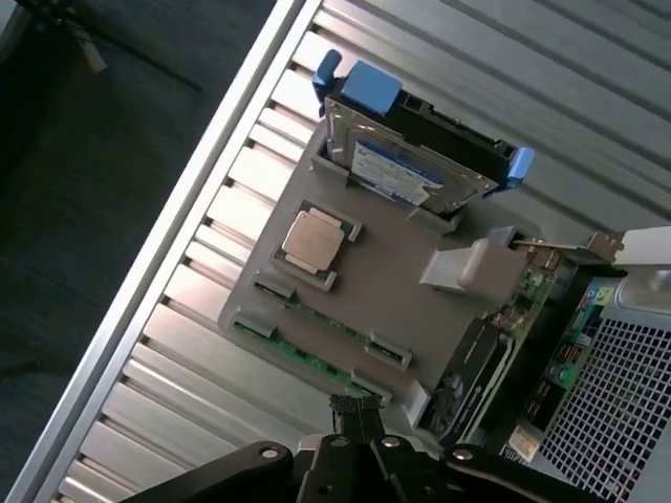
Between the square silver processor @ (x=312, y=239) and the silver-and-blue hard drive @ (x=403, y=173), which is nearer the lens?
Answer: the silver-and-blue hard drive
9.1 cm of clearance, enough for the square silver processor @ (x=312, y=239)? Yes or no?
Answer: yes
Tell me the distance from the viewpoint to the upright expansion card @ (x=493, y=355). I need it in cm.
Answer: ~28.1 cm
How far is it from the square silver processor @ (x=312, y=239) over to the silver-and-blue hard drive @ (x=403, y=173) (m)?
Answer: ~0.108 m
